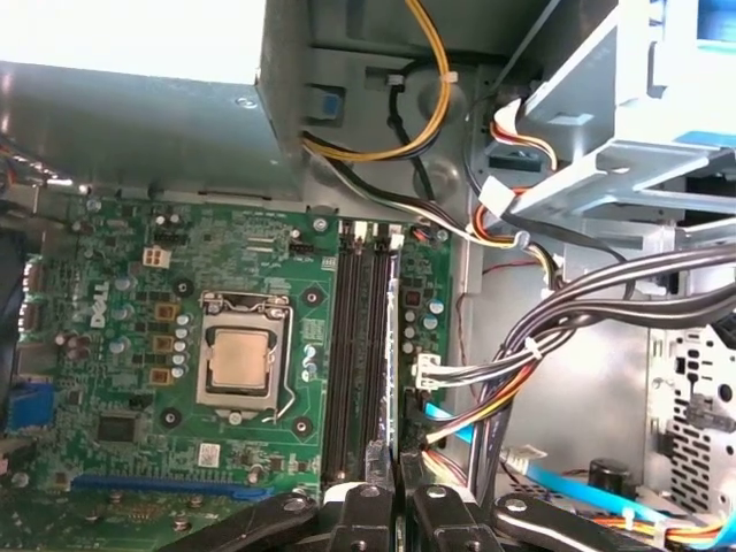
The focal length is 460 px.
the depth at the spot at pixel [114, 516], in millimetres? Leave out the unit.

216

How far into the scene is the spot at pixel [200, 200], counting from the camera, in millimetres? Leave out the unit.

277

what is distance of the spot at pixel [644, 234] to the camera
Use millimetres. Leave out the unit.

240

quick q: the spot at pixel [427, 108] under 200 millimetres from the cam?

Nope

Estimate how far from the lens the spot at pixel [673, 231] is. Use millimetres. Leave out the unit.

243

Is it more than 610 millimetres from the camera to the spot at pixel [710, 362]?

Nope

